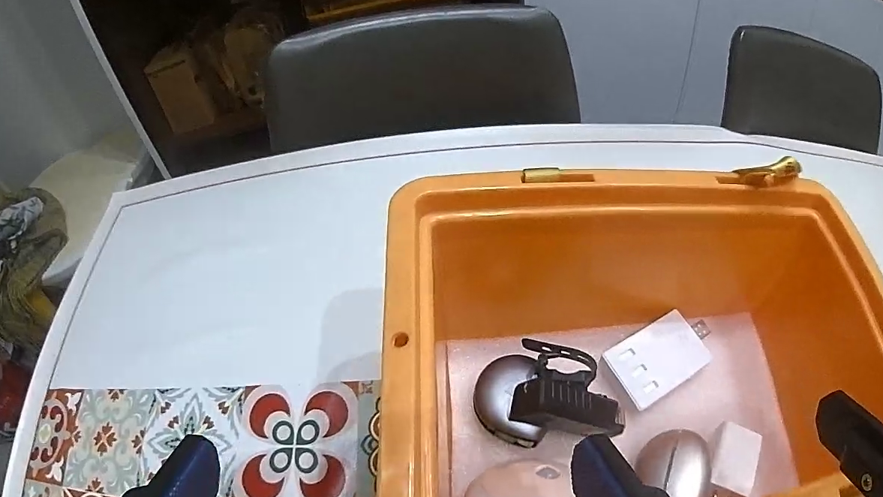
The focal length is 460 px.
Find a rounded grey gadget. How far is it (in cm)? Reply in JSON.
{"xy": [506, 372], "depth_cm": 28.2}
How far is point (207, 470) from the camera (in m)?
0.100
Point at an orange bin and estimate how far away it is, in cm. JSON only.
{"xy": [544, 251], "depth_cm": 24.9}
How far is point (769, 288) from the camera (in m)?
0.262
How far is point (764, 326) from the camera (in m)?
0.272
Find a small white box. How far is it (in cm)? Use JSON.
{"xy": [661, 356], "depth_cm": 27.5}
